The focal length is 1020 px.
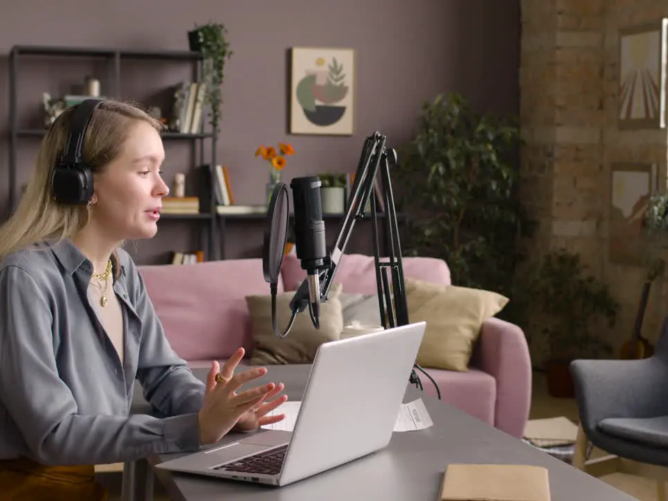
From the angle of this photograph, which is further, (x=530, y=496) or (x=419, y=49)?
(x=419, y=49)

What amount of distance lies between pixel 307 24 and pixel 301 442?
4707 millimetres

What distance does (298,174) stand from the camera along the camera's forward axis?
6.01 metres

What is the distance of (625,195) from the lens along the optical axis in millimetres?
5507

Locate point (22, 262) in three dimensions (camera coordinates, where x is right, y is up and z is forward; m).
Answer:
(-0.50, -0.02, 1.67)

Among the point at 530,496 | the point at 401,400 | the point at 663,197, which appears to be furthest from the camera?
the point at 663,197

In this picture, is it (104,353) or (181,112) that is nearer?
(104,353)

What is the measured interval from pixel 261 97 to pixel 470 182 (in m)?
1.30

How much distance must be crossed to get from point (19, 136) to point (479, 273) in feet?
8.89

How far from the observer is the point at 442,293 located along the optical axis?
4.19m

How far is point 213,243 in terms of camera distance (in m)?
5.63

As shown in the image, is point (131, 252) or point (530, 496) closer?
point (530, 496)

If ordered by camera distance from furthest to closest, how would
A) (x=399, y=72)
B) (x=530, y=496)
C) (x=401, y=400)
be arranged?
(x=399, y=72) > (x=401, y=400) > (x=530, y=496)

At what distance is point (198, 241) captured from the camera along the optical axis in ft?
19.2

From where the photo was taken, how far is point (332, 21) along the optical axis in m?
5.98

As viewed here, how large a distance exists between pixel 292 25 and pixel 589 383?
130 inches

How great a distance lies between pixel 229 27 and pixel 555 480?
466 cm

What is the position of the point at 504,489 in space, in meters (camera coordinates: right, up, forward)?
(0.25, -0.35, 1.47)

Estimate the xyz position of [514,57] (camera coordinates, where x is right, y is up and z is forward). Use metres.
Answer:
(1.12, 1.19, 6.26)

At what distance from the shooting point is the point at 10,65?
5.52 metres

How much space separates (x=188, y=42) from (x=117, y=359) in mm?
4233

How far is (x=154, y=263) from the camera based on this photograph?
5824mm

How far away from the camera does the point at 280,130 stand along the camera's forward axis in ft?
19.5
